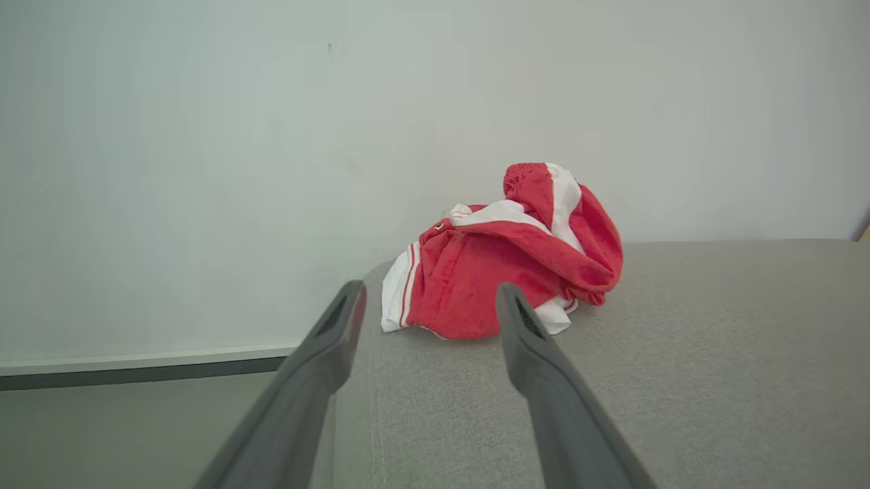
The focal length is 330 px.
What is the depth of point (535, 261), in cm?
29.0
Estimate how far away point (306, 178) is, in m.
0.524
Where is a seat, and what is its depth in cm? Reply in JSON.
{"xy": [713, 339], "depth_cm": 29.5}
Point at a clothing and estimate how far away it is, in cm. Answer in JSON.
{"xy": [516, 272], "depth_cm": 28.8}
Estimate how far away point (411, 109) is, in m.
0.503
